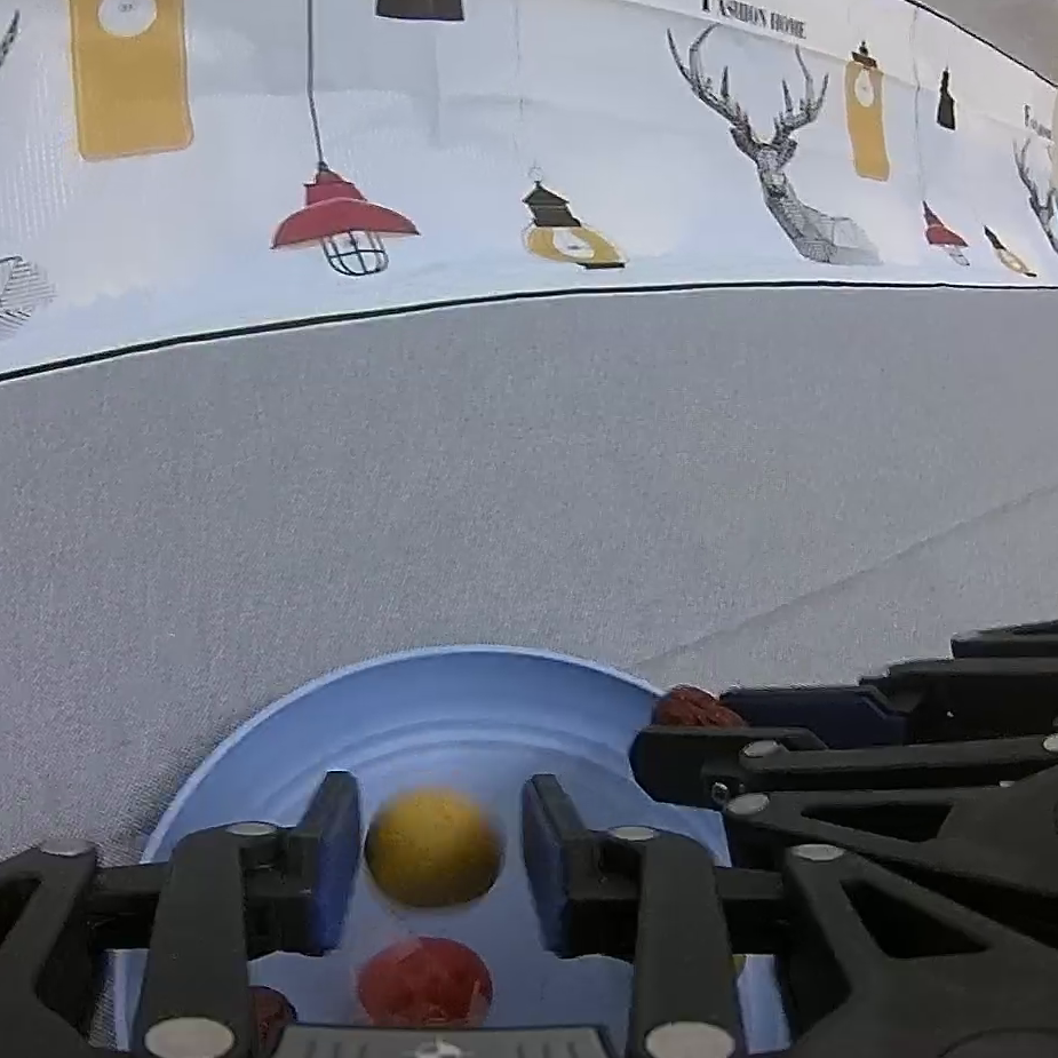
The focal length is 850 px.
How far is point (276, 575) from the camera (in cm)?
28.1
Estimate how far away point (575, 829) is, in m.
0.117
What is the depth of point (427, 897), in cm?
13.7
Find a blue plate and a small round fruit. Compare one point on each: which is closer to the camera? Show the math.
Blue plate: at (472, 718), depth ≈ 24.8 cm
Small round fruit: at (435, 848), depth ≈ 13.7 cm
Comparison: 13.7 < 24.8
Answer: small round fruit
